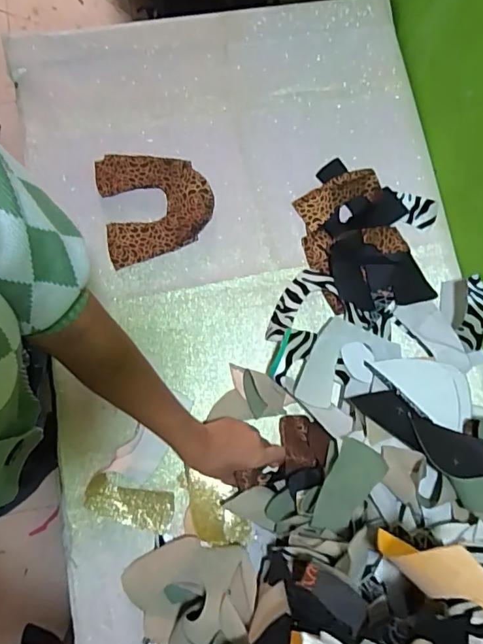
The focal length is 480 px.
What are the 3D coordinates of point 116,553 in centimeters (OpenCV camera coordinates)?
(-16.1, 29.5, 62.6)

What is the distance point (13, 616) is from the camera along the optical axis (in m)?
1.267

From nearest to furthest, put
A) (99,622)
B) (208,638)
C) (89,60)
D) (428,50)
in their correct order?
(208,638) < (99,622) < (89,60) < (428,50)

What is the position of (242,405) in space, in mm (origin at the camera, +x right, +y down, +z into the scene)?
(1, 112, 669)

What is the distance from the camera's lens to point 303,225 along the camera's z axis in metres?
0.714

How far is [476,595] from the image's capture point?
0.403 metres

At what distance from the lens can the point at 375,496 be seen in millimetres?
599

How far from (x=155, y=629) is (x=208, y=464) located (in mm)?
212

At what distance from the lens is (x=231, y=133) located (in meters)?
0.720

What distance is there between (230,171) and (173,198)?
9.7 cm

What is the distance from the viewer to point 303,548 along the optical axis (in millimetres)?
563

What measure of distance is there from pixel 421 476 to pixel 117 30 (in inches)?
30.04

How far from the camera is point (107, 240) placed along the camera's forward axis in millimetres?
663

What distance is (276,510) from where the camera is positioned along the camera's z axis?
2.035 feet

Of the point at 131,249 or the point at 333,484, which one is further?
the point at 131,249

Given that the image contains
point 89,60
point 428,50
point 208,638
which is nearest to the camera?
point 208,638

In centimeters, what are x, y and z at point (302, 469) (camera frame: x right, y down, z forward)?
(7.7, 18.6, 63.5)

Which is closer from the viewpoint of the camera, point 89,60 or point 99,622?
point 99,622

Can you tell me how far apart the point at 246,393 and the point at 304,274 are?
18.8 cm

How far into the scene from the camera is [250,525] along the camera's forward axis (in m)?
0.643

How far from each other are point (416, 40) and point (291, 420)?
63.7 cm

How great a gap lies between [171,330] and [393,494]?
34.4 centimetres

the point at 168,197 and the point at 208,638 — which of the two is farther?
the point at 168,197
